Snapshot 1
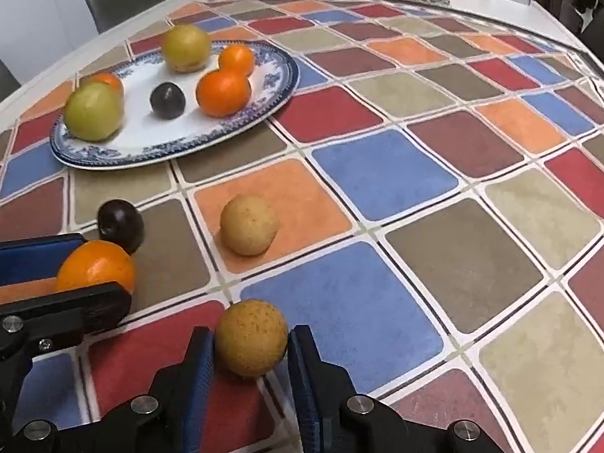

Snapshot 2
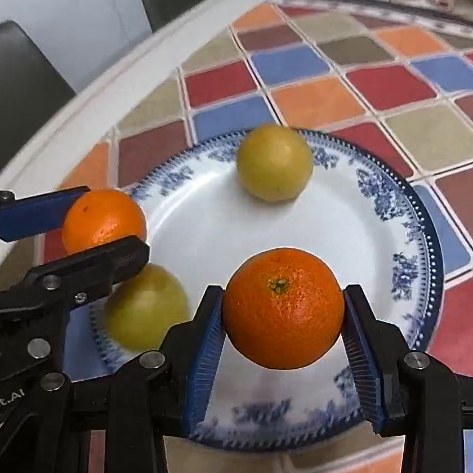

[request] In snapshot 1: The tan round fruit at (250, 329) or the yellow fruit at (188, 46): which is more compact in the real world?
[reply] the tan round fruit
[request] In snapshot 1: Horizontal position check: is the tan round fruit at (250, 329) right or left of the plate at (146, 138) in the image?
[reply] right
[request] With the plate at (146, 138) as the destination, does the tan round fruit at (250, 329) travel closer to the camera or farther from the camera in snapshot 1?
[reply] farther
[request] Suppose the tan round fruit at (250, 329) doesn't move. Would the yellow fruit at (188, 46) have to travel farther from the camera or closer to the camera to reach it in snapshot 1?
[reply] closer
